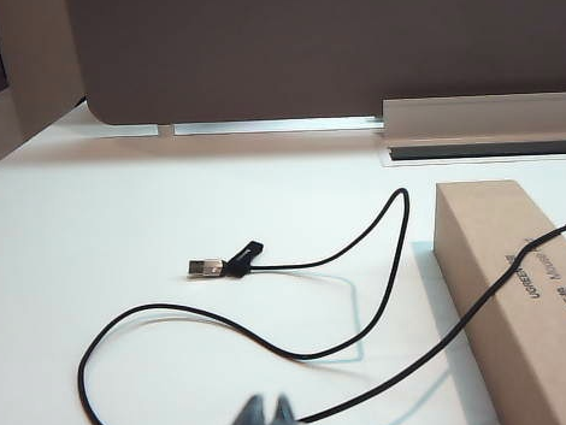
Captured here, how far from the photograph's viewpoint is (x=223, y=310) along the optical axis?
0.422m

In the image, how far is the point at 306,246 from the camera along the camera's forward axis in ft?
1.641

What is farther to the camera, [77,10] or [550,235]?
[77,10]

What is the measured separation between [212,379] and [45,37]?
1.618 meters

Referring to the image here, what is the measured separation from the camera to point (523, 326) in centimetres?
27.8

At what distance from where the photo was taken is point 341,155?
70.4 cm

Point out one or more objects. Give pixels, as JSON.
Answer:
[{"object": "charging cable", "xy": [324, 352]}]

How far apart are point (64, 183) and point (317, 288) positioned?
385mm

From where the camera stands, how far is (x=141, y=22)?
2.422 ft

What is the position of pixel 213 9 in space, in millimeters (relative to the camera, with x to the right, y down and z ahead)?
(-91, -269, 723)

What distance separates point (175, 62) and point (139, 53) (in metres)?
0.049

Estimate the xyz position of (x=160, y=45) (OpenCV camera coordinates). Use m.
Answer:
(-0.166, -0.228, 0.752)

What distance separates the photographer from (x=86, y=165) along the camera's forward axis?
728mm

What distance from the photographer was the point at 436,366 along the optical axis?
1.143 feet

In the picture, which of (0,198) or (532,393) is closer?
(532,393)

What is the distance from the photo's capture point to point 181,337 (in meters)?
0.396

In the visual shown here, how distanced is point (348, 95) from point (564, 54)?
11.88 inches

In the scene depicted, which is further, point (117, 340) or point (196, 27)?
point (196, 27)
